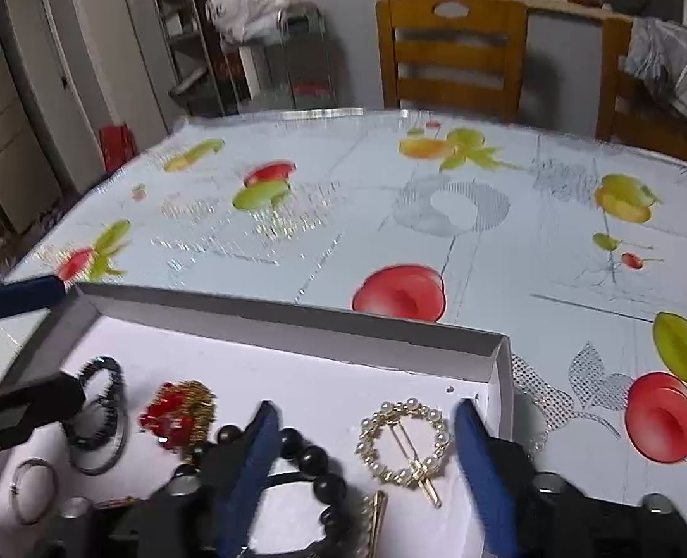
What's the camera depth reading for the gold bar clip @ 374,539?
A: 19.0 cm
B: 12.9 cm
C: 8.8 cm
B: 12.9 cm
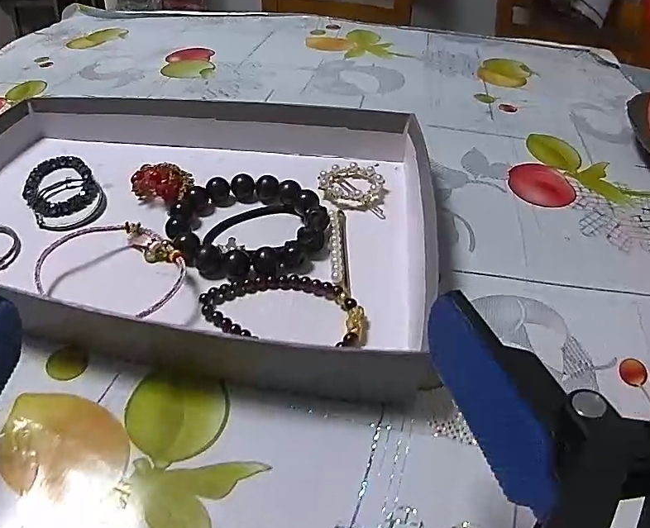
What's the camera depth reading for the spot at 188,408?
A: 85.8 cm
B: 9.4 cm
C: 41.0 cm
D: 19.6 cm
D: 19.6 cm
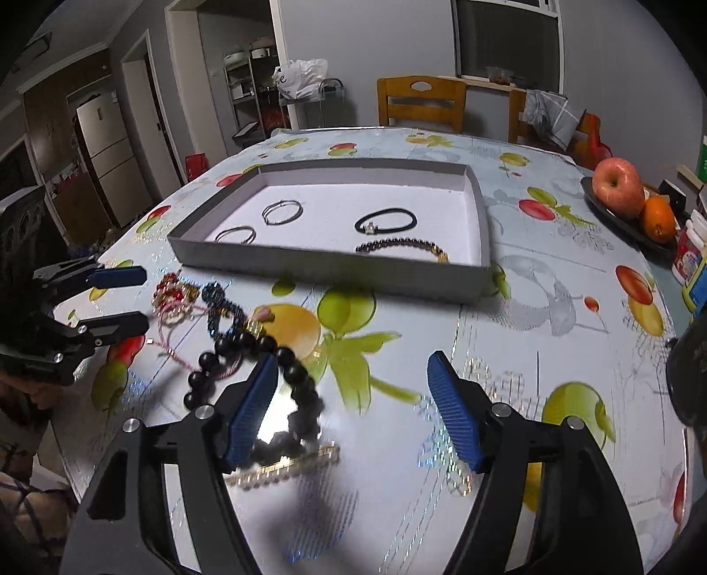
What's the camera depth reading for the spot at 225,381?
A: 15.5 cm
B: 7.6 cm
A: 15.5 cm
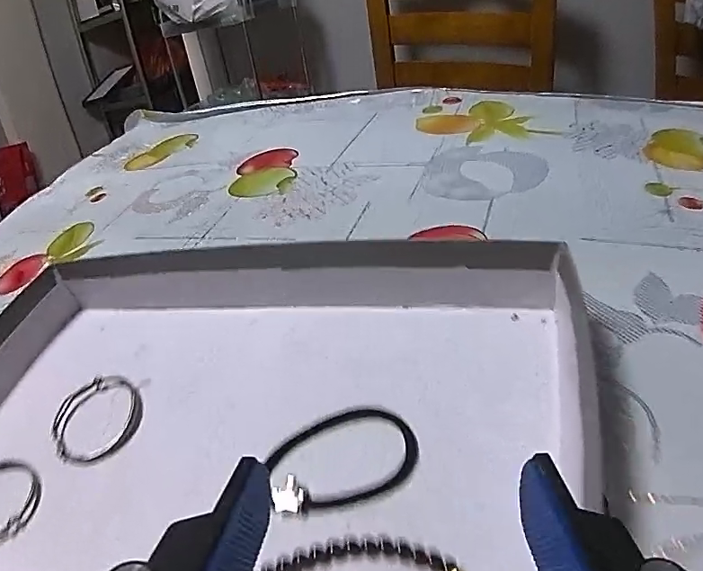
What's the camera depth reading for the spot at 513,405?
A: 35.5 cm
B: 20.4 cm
B: 20.4 cm
